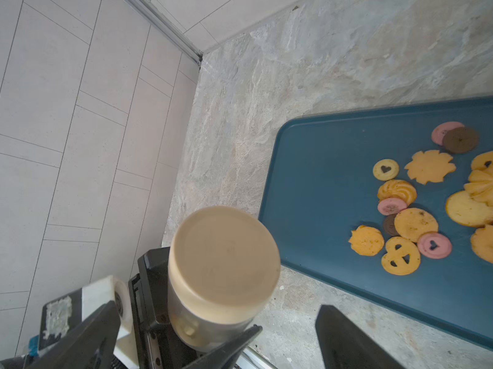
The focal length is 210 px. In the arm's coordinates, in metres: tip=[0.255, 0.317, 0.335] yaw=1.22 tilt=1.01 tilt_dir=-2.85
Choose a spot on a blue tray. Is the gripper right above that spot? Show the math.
Blue tray: pixel (461, 294)
Spot straight below the gripper: (361, 278)
Error right in the image ≈ 0.099 m
Error up in the image ≈ -0.011 m
Image right, in the arm's axes = (cos(yaw), sin(yaw)) = (cos(1.22), sin(1.22)) = (0.344, 0.939)
Image up, in the arm's axes = (-sin(yaw), cos(yaw)) = (-0.939, 0.344)
Move = error right × image right + error up × image up = 0.099 × (0.344, 0.939) + (-0.011) × (-0.939, 0.344) = (0.044, 0.089) m
New position = tip + move = (0.255, 0.317) + (0.044, 0.089) = (0.299, 0.406) m
Distance to move = √(0.044² + 0.089²) = 0.099 m
Lined up (within 0.02 m)? 0.099 ≥ 0.02, so no
